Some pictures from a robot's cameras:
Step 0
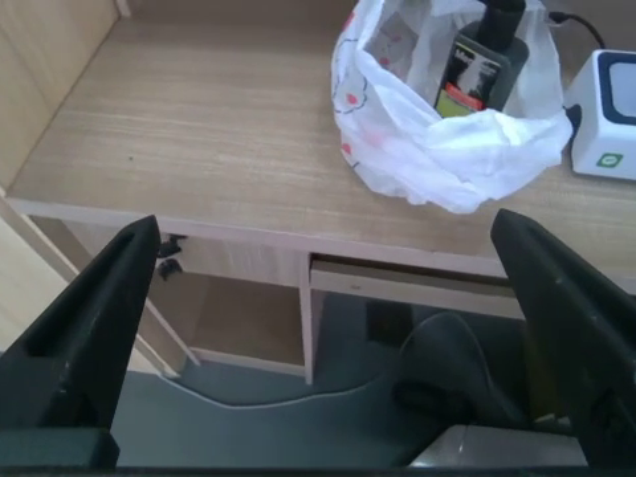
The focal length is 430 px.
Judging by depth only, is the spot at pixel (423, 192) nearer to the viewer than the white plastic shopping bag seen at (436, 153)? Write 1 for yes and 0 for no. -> 0
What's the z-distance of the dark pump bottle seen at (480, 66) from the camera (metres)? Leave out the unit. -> 0.371
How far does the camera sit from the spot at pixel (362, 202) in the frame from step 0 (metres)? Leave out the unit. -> 0.385
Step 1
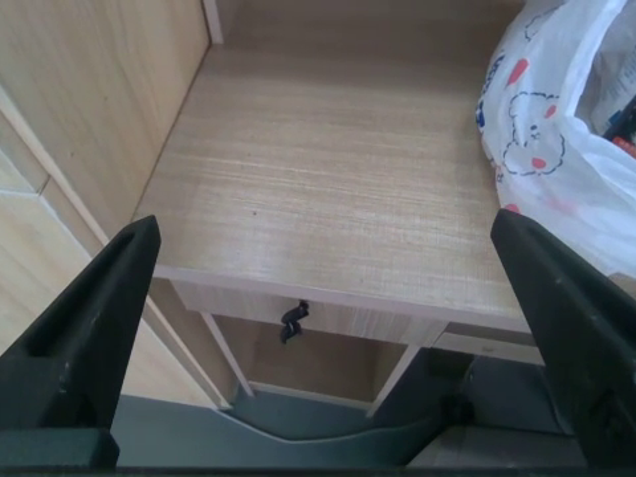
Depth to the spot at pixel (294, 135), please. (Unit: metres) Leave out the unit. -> 0.421
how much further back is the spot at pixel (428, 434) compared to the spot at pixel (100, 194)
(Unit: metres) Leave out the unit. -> 0.561
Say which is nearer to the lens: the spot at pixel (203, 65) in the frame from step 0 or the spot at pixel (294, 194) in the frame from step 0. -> spot at pixel (294, 194) in the frame from step 0
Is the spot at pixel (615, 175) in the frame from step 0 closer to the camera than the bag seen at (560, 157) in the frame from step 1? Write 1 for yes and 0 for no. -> 0
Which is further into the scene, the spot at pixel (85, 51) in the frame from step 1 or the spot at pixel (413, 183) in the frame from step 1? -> spot at pixel (413, 183) in the frame from step 1
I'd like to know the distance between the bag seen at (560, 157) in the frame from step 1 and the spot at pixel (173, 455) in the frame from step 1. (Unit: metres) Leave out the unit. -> 0.844
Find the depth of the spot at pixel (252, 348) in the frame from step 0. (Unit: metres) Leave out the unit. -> 0.842
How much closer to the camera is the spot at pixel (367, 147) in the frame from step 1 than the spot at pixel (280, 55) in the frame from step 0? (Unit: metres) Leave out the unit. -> 0.077
